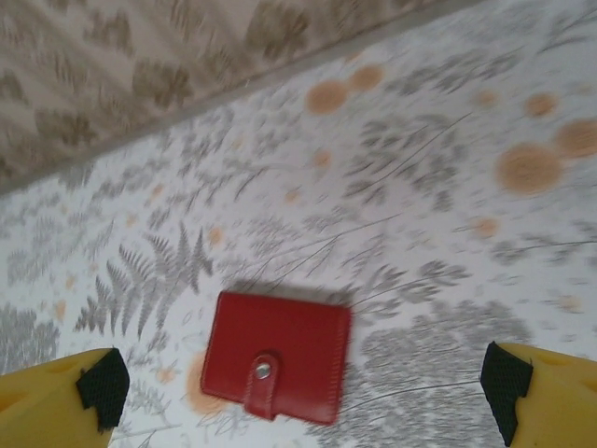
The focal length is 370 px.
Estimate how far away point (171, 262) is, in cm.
33.6
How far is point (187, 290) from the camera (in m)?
0.319
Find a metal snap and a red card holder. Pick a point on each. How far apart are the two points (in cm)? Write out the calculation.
Metal snap: at (264, 369), depth ≈ 24.8 cm
Red card holder: at (276, 350), depth ≈ 25.3 cm
Difference in the image plane ≈ 1.4 cm
Depth difference = 25.3 - 24.8 = 0.5 cm
Total distance = √(difference in the image plane² + depth difference²) = √(1.4² + 0.5²) = 1.5 cm
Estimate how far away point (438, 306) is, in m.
0.244
